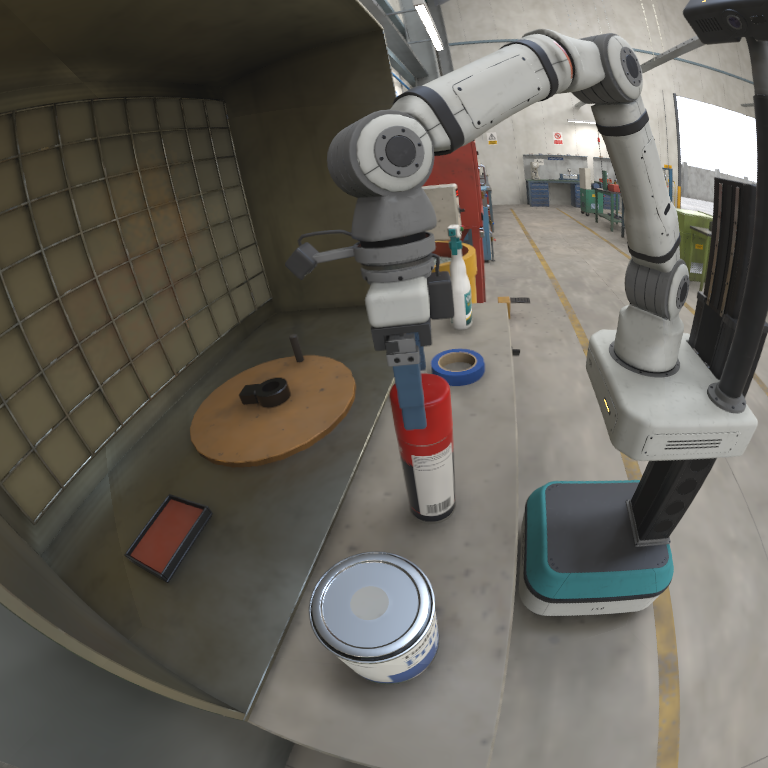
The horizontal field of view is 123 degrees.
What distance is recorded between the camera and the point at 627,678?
0.65 metres

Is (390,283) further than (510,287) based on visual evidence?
No

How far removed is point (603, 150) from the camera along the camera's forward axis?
7.98 meters

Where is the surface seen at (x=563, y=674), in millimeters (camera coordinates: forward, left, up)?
(744, -552, -893)

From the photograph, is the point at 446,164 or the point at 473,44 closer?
the point at 446,164

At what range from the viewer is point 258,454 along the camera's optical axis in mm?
590

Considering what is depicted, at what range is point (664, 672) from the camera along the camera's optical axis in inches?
24.04

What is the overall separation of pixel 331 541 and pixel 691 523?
150.7 centimetres

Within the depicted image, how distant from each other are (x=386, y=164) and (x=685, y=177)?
28745mm

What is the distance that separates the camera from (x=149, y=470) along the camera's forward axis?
60.8 centimetres

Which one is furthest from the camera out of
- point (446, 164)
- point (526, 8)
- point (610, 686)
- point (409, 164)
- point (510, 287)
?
point (526, 8)

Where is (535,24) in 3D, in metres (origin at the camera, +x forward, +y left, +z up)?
(6.148, -4.579, 10.865)

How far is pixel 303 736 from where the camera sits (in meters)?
0.23

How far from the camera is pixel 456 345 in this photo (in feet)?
2.79

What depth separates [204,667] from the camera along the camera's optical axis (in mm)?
288

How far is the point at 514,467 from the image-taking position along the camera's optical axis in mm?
506

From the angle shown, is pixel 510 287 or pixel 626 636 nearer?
pixel 626 636

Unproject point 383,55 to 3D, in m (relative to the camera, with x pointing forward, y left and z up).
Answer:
(0.684, 0.001, 0.895)

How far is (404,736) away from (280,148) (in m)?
1.31

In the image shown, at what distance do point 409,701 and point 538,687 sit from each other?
0.88m

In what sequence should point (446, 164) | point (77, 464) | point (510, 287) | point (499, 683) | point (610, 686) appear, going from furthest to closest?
point (510, 287) → point (446, 164) → point (610, 686) → point (77, 464) → point (499, 683)

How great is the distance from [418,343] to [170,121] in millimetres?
913

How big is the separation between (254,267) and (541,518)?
122.5 centimetres
